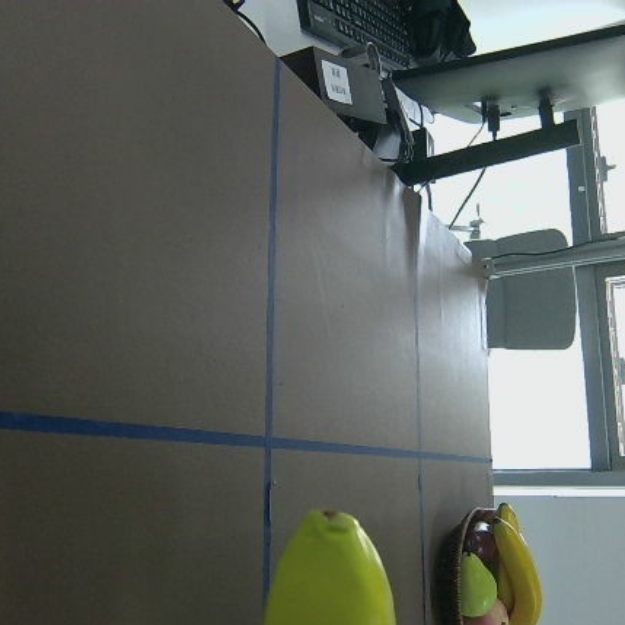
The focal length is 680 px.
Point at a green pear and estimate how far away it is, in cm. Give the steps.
Location: (477, 583)
Opposite edges: (479, 558), (479, 615)
Apparent size = 615 - 558 = 57 px
Physical size ≈ 7.9 cm
Distance = focal length * physical size / apparent size = 680 * 7.9 / 57 = 94.2 cm
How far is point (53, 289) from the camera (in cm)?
42.3
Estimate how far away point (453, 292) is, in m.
1.180
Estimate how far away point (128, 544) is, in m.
0.463
